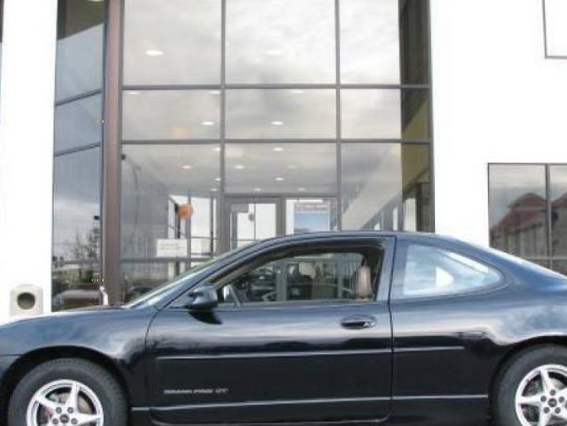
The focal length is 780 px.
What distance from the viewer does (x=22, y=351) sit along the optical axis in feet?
15.7

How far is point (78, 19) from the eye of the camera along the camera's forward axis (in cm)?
1386

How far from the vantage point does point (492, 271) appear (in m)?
5.14

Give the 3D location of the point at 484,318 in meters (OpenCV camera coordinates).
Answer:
(1.27, 0.67, 4.90)

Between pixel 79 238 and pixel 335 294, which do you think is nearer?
pixel 335 294

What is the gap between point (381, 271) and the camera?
16.7ft

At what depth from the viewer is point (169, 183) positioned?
12.8 metres

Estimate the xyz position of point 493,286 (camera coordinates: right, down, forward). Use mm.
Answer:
(1381, 486, 5076)

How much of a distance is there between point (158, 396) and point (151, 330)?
0.41 meters

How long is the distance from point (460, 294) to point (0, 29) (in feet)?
45.2

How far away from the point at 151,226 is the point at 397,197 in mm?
4037

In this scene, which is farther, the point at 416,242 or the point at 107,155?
the point at 107,155

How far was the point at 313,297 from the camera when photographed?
5.06 meters

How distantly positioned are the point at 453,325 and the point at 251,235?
811 cm

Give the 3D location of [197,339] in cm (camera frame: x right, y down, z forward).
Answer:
(-52, 78, 478)

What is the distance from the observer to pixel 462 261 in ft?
17.0

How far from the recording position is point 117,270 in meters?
12.6

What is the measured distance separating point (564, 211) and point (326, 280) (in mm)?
8128

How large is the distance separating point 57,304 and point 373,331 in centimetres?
934

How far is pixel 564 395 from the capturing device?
4.86 metres

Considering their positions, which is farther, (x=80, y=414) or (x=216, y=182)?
(x=216, y=182)
